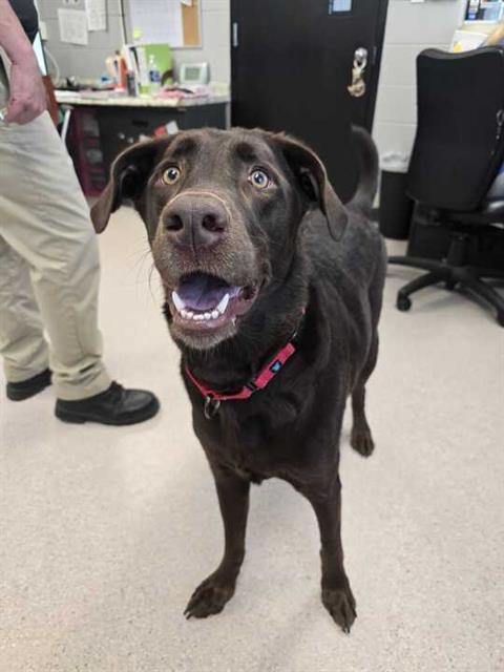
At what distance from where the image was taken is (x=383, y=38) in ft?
10.1

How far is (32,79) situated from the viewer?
117cm

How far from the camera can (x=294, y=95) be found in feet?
11.7

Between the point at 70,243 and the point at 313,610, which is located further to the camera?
the point at 70,243

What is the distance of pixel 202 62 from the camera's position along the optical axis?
3834 mm

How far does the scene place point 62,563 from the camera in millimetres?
1198

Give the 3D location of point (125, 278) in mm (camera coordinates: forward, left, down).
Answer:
(2750, 723, -327)

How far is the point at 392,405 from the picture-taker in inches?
68.1

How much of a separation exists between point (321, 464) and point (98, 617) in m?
0.64

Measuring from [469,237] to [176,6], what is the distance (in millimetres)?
2955

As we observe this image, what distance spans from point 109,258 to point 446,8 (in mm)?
2512

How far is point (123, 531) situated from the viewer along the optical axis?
1.28 m

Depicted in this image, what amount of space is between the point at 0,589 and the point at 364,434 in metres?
1.07

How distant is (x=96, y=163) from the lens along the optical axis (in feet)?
13.7

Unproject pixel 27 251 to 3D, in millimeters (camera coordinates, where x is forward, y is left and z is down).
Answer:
(1358, 632, -238)

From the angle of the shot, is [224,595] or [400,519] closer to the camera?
[224,595]

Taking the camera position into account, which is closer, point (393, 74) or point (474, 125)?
point (474, 125)

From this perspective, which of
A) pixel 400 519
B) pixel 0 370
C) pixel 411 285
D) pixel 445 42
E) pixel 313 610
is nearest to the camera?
pixel 313 610

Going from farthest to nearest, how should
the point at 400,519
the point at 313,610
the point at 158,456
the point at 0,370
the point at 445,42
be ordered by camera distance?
the point at 445,42, the point at 0,370, the point at 158,456, the point at 400,519, the point at 313,610

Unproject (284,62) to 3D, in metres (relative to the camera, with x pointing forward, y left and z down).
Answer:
(3.53, -0.23, -2.00)

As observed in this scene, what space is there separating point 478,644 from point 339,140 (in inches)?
128

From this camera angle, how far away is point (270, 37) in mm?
3496

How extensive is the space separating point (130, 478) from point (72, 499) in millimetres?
167
